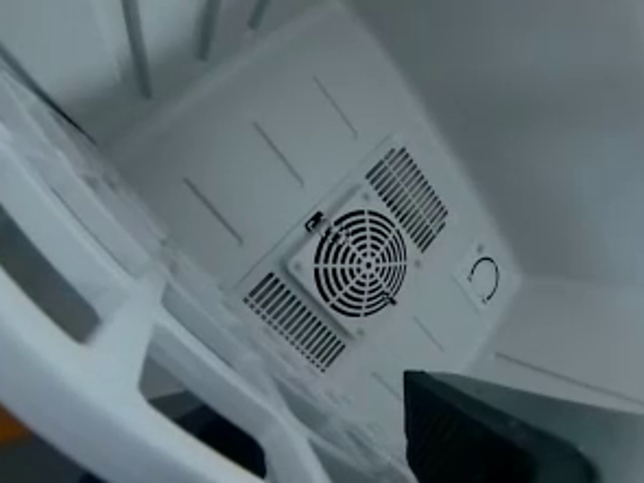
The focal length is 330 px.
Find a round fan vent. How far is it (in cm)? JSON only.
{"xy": [361, 256], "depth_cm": 23.3}
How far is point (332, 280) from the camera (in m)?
0.229
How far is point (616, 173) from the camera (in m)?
0.185
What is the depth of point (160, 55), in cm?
13.5
